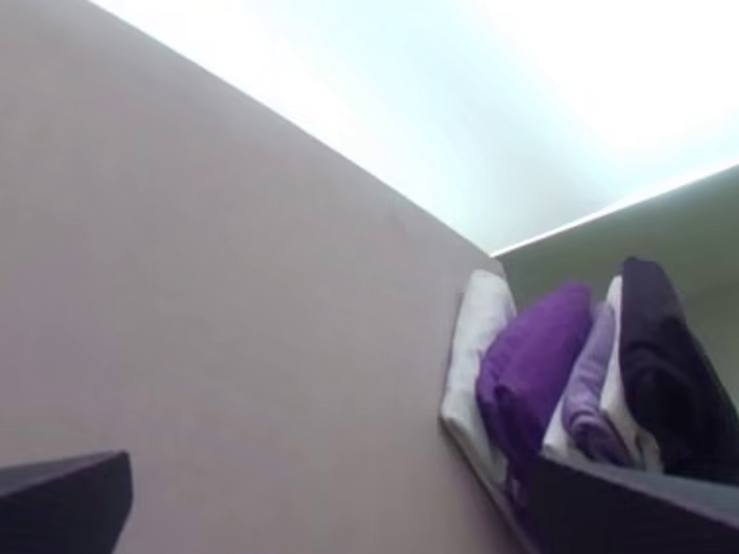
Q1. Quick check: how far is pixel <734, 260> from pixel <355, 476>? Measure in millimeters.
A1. 1483 mm.

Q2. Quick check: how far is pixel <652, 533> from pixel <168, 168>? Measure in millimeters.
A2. 303 mm.

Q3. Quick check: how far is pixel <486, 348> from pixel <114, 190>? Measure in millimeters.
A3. 380 mm.

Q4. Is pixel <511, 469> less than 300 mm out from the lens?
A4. No.

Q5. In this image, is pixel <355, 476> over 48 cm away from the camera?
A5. No.

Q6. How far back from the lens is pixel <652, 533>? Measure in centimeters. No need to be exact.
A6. 7 cm.

